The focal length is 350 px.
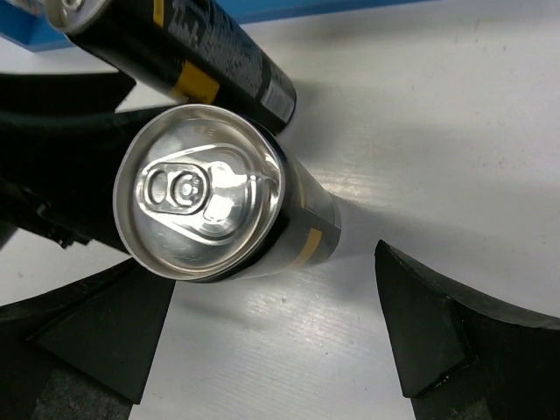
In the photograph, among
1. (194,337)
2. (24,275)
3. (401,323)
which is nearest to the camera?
(401,323)

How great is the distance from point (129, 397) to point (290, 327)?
0.468 feet

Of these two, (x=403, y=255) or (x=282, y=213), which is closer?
(x=282, y=213)

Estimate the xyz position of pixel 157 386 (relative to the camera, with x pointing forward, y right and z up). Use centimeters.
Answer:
(27.6, -10.5, -14.4)

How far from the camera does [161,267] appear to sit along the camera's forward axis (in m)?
0.103

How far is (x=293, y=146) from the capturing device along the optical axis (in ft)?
0.827

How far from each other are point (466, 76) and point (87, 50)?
206 mm

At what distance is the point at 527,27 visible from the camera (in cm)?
20.0

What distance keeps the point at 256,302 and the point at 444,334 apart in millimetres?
184

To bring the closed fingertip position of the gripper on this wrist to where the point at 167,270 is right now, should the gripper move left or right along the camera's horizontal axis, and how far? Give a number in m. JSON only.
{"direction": "left", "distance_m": 0.030}

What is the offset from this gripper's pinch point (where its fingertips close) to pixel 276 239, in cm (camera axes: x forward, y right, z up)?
(-4.4, 0.2, 0.9)

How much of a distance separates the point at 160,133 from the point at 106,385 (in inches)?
2.96

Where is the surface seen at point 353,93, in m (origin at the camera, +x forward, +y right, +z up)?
(0.239, 0.046, 0.080)

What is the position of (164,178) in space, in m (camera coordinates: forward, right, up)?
(0.108, -0.038, 0.009)

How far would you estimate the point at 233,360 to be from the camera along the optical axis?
0.252 metres

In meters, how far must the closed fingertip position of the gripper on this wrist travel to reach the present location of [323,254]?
0.055

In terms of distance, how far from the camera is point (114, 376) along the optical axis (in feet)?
0.317

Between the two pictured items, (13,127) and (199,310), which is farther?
(199,310)

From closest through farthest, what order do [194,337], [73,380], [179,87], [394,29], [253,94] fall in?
1. [73,380]
2. [179,87]
3. [253,94]
4. [394,29]
5. [194,337]

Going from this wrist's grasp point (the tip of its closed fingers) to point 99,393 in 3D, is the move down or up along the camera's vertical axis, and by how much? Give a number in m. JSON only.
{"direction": "down", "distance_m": 0.030}

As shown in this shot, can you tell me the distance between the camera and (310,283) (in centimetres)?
23.5

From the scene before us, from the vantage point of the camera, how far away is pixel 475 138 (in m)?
0.205

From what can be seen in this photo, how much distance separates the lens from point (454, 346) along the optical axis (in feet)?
0.247

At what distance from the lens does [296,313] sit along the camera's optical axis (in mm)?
237

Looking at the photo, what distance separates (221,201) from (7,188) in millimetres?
110

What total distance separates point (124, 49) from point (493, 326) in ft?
0.508

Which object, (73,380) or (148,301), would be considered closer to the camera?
(73,380)
